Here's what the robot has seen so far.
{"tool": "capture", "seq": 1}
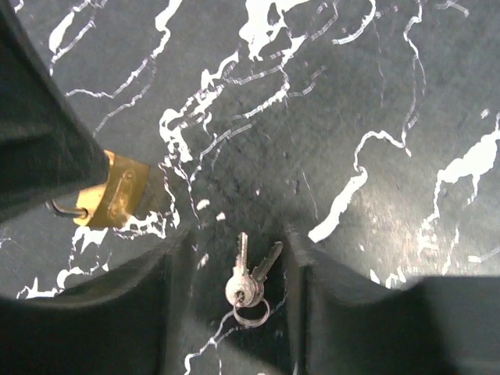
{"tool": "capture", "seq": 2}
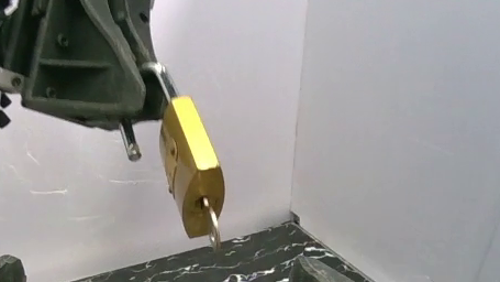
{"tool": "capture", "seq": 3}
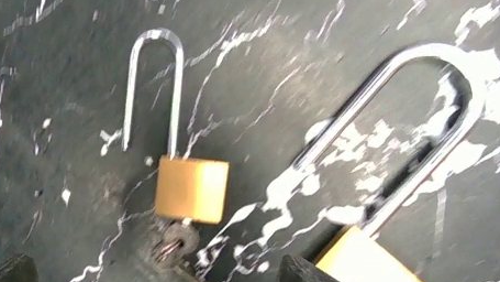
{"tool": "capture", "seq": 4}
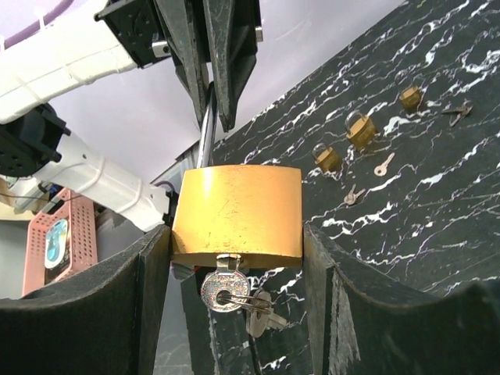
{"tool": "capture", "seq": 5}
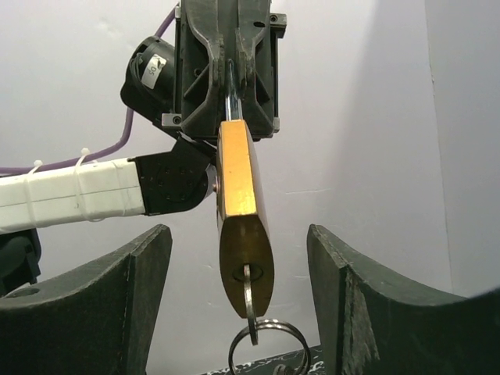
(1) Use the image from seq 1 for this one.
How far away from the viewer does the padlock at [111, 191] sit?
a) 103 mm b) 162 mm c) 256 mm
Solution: b)
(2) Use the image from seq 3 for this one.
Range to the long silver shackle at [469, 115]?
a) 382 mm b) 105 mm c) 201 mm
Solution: c)
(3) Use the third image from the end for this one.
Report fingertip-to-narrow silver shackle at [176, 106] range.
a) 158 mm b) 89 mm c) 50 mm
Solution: b)
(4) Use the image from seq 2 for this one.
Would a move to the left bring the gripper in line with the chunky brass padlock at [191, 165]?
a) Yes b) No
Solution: b)
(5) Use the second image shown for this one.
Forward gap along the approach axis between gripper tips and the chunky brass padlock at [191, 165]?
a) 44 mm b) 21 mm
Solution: a)
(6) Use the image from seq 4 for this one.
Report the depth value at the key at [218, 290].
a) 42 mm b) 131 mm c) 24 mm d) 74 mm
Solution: b)
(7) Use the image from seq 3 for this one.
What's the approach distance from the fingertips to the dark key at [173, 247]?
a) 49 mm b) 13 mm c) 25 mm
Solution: a)
